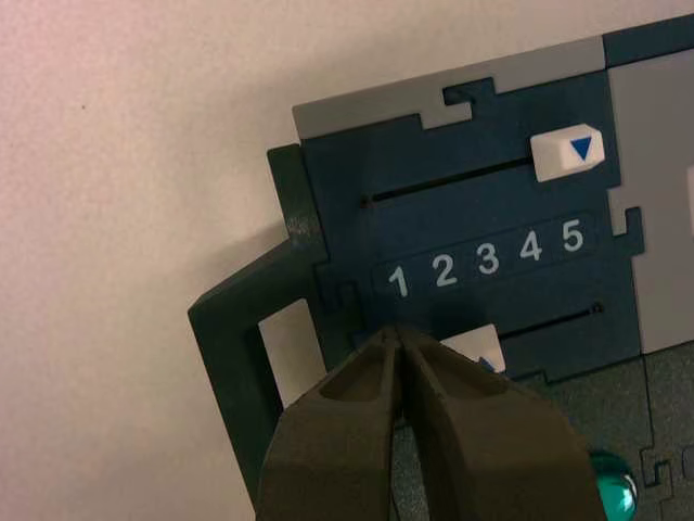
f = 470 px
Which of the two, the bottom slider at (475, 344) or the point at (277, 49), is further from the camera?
the point at (277, 49)

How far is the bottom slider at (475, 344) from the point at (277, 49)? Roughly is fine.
roughly 16 cm

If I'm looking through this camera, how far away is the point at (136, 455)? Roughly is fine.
roughly 25 cm

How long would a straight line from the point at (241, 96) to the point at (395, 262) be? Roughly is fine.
roughly 12 cm

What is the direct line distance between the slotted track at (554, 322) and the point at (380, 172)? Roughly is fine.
roughly 8 cm

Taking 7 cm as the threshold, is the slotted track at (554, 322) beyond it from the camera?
yes

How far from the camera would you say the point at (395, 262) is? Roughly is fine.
roughly 15 cm

